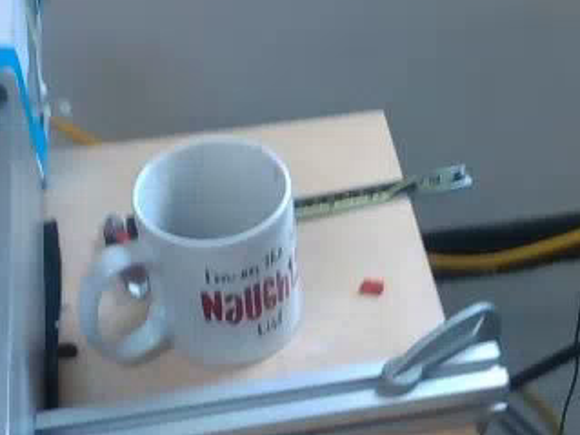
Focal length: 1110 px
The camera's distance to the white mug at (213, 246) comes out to 0.54 metres.
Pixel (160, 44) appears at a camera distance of 1.23 metres.
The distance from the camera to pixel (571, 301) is 1.53 metres.
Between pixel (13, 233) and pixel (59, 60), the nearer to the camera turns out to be pixel (13, 233).
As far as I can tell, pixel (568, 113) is 1.37 metres from the camera.
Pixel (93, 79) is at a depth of 1.25 metres.
